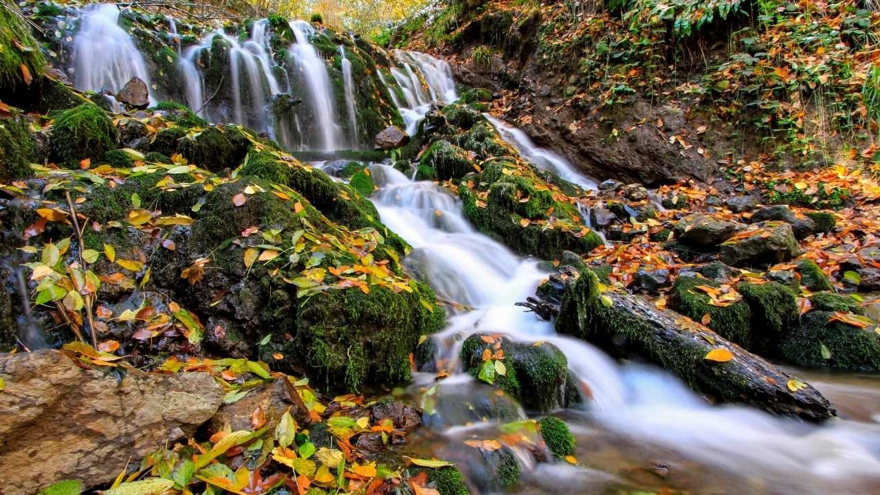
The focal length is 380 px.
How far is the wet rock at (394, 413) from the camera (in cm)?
251.4
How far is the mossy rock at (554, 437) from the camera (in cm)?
249.4
